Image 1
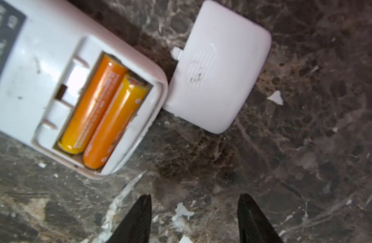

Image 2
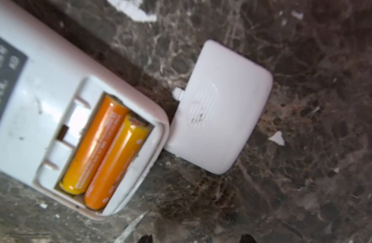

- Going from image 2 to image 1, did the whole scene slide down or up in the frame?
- up
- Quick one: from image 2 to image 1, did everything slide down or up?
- up
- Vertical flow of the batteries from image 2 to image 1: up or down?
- up
